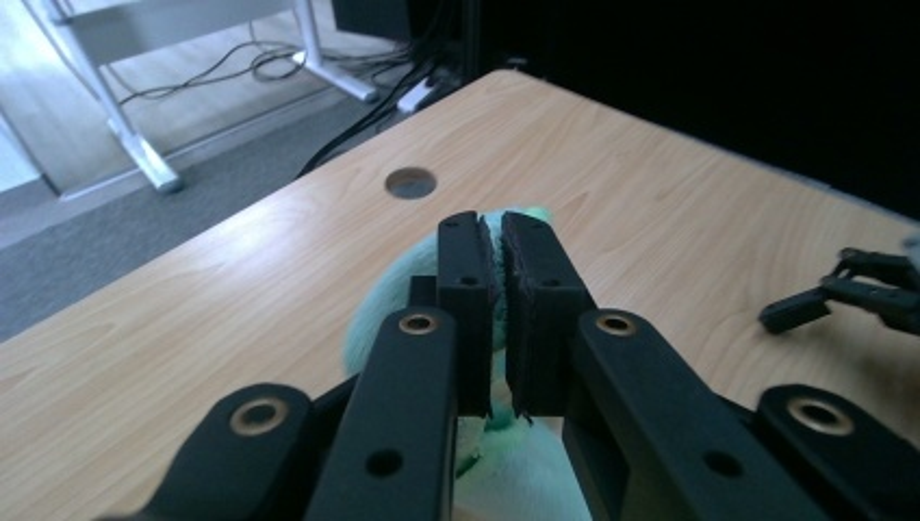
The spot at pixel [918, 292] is 6.5 cm above the table.
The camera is 28.0 cm above the table.
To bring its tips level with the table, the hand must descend 19.6 cm.
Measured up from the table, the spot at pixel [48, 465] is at 0.0 cm.
